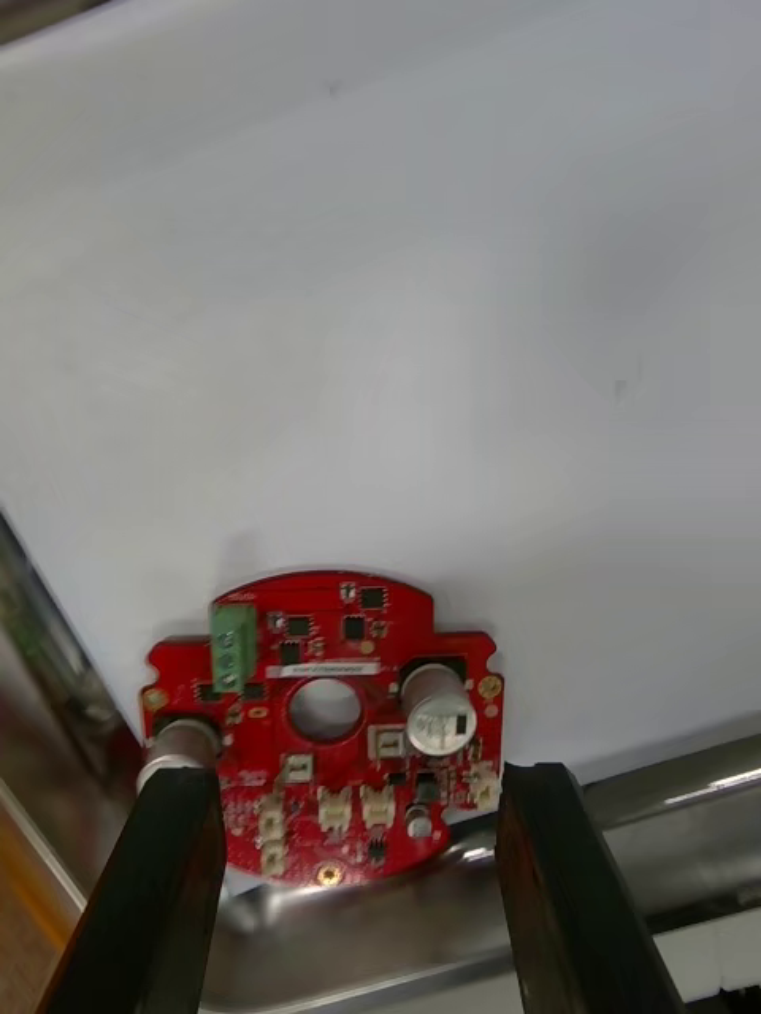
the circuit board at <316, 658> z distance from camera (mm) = 153
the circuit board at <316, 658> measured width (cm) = 9.1
